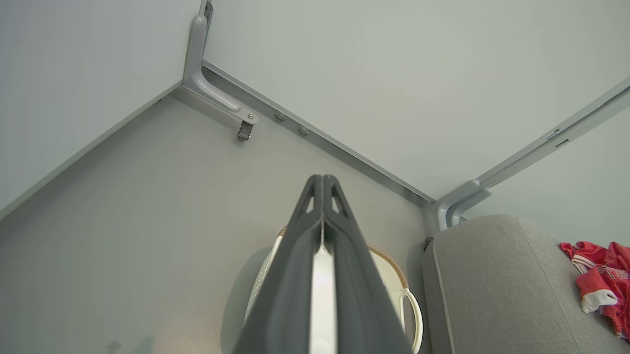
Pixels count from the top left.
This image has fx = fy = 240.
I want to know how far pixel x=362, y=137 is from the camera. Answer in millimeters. 779 millimeters.
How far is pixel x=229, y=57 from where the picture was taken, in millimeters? It's roughly 677 millimeters from the lens.
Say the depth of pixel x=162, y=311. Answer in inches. 15.5 inches.
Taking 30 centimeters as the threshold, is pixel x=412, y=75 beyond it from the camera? Yes
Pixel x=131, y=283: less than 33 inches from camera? Yes
